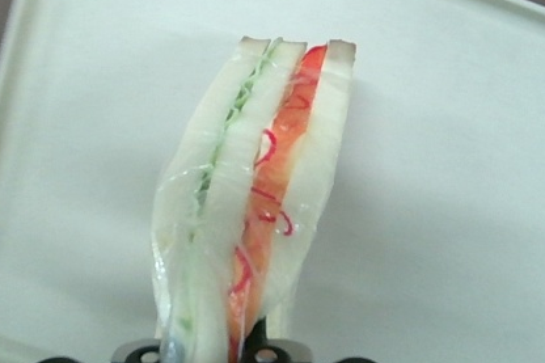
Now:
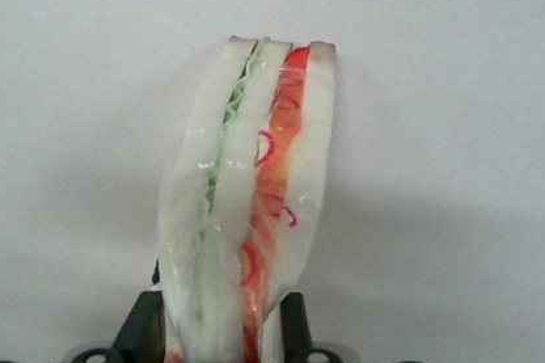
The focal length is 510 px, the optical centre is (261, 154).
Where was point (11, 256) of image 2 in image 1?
[141, 255]
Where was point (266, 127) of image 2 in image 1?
moved
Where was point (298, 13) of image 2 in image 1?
[413, 75]
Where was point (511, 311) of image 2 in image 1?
out of view
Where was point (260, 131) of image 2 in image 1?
moved
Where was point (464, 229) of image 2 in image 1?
[535, 276]
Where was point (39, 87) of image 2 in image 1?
[184, 115]
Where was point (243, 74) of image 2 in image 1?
moved
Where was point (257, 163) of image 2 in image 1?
moved
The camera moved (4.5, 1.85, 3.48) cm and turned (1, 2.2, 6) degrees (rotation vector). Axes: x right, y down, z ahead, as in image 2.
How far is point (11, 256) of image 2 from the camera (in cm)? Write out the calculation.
Match in image 1: (141, 255)
Lens distortion: small
Without the rotation = (141, 255) rotated by (-1, -2.2, -6) degrees = (132, 278)
Disparity in x = 132 - 11 = 121 px
Pixels from centre = 132 - 261 = -129 px
Depth = (focal length · move right - pixels from centre · move ahead) / disparity = (510 · 4.5 - (-129) · 3.48) / 121 = (2295 - (-448.92)) / 121 = 2743.92 / 121 = 22.7 cm
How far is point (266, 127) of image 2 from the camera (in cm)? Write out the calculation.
Match in image 1: it moved, so can't triangulate
Depth ≈ 15.7 cm
